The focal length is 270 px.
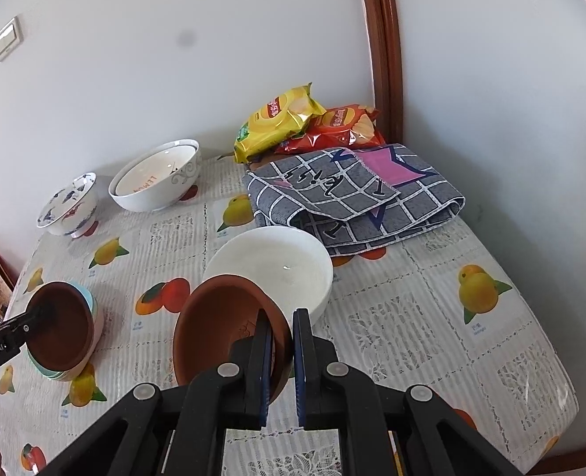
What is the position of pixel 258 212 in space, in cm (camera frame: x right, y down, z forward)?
(-4.6, -3.5, 35.7)

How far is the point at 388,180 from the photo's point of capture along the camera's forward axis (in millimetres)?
355

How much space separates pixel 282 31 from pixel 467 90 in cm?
37.9

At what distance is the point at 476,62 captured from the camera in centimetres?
29.5

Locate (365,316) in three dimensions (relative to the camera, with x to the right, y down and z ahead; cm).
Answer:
(7.3, 7.9, 25.8)

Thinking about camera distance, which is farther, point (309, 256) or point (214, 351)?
point (309, 256)

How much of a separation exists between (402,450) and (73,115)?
72.1 cm

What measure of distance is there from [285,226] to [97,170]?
0.538 meters

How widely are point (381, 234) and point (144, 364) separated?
314mm

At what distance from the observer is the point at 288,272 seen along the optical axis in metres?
0.279

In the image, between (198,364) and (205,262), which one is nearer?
(198,364)

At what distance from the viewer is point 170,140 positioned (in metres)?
0.537

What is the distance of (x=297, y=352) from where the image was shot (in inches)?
3.54

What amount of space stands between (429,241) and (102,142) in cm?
66.8

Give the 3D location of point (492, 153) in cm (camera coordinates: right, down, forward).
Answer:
(33.7, -14.6, 35.1)

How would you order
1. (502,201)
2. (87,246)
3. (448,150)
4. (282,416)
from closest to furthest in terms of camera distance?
(282,416)
(502,201)
(87,246)
(448,150)

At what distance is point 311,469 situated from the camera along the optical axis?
0.162 meters

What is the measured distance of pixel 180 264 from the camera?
13.75 inches

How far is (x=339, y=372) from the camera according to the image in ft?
0.248

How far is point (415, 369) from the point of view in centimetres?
21.0

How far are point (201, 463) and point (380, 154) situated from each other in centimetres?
41.9

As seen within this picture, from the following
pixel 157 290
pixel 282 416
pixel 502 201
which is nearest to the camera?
pixel 282 416

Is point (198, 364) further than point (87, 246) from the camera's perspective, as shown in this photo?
No
